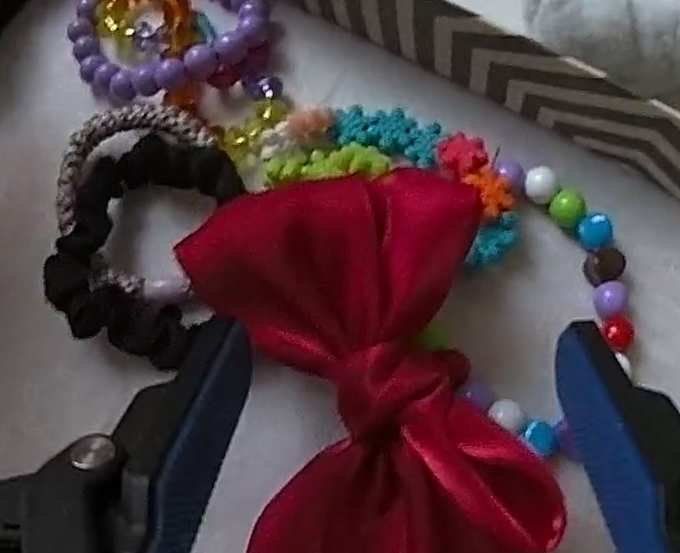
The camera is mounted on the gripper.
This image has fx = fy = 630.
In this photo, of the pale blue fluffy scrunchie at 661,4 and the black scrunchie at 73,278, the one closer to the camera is the pale blue fluffy scrunchie.
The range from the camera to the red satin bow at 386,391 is 12.2 cm.
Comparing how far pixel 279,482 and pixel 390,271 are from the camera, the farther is pixel 279,482.
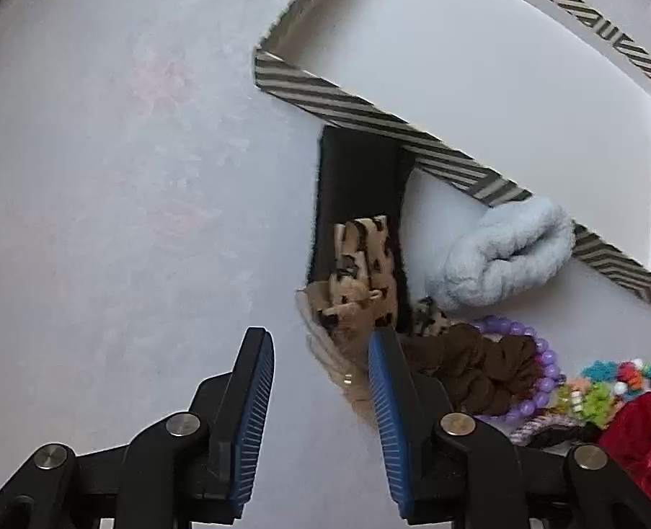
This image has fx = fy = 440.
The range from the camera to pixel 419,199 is 24.9 cm.
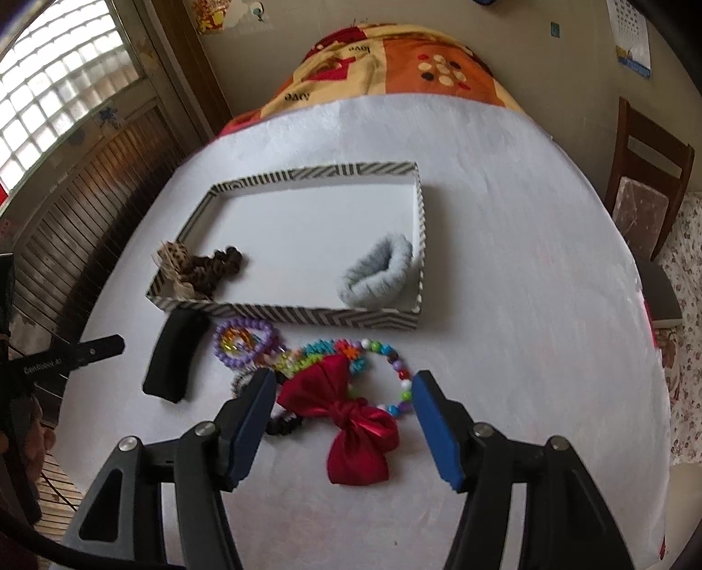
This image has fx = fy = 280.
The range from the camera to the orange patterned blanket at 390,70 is 45.7 cm.
